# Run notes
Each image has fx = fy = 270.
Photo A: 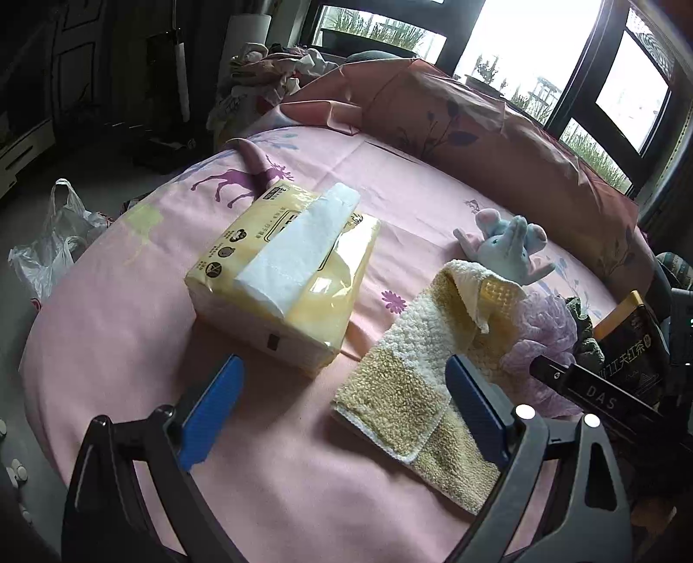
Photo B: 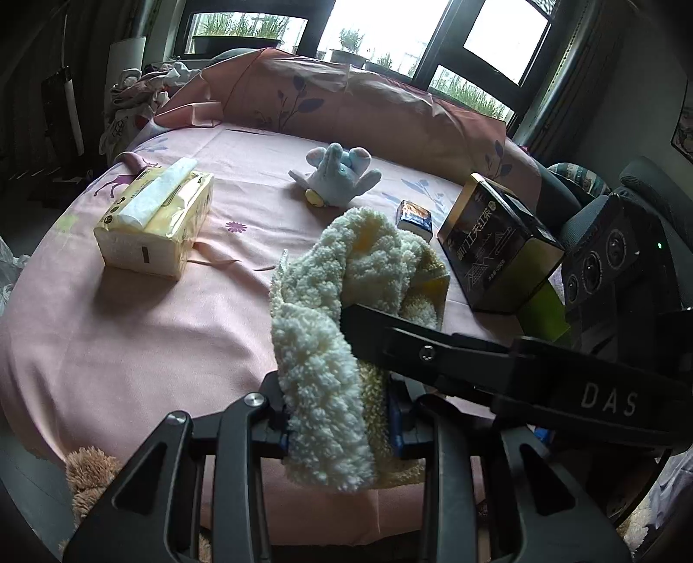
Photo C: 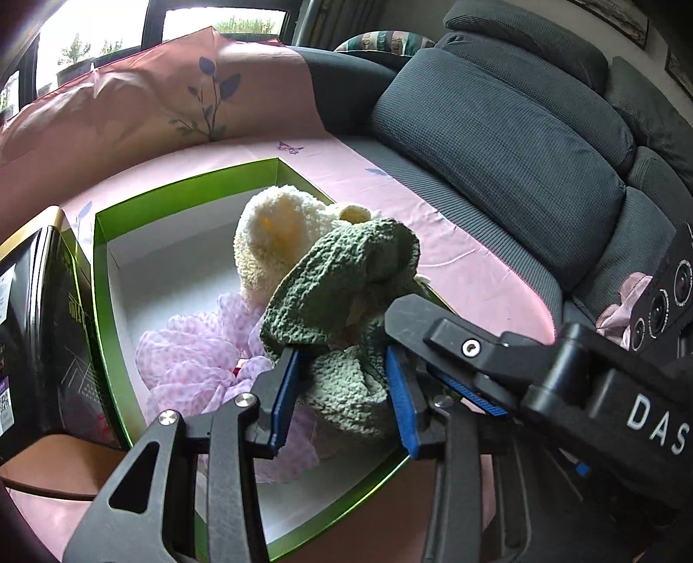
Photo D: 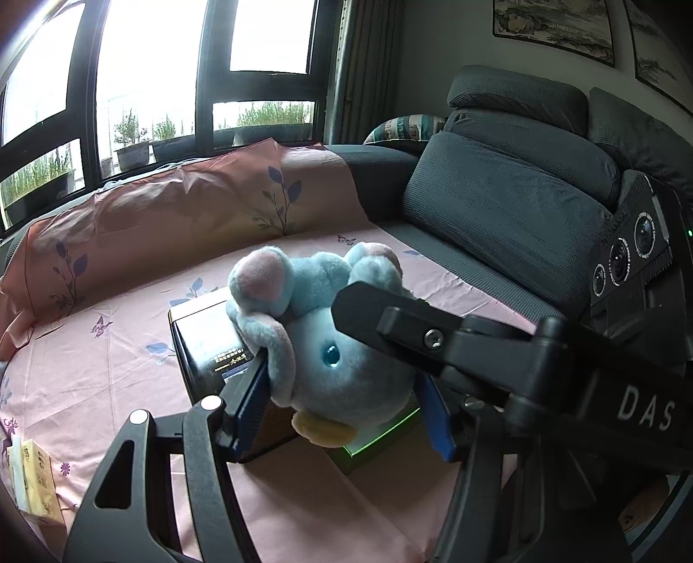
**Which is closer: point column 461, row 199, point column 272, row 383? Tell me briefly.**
Looks like point column 272, row 383.

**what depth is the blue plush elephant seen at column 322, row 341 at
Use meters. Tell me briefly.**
Roughly 0.110 meters from the viewpoint.

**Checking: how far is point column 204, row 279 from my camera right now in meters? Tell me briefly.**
About 0.484 meters.

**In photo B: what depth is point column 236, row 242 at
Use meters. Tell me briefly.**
It's 0.258 meters away.

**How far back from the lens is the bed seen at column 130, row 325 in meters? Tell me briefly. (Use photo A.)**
Close to 0.133 meters.

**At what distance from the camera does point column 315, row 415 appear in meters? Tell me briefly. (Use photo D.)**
I'd estimate 0.107 meters.

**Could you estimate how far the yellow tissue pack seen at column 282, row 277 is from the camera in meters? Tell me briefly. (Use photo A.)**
Estimated at 0.124 meters.

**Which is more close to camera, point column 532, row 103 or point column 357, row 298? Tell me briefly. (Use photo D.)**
The nearer one is point column 357, row 298.

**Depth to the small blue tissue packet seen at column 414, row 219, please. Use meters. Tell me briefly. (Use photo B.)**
Roughly 0.354 meters.

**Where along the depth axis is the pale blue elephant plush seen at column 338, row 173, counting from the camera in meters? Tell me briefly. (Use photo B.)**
The camera is 0.316 meters from the pale blue elephant plush seen at column 338, row 173.

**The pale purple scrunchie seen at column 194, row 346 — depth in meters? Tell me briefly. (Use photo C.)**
0.108 meters from the camera.

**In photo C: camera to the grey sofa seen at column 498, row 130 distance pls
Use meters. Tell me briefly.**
Roughly 0.447 meters from the viewpoint.

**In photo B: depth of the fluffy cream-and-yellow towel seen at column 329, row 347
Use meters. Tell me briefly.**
0.078 meters or so.

